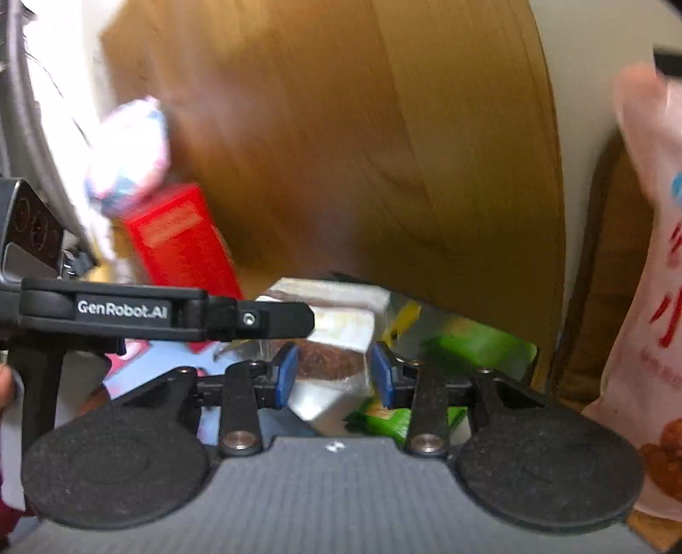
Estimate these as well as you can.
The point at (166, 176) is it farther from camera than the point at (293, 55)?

yes

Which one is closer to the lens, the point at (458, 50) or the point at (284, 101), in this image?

point at (458, 50)

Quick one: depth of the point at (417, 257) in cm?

24.5

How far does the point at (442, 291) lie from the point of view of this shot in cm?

25.3

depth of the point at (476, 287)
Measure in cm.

22.7

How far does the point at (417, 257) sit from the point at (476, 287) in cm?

5.3

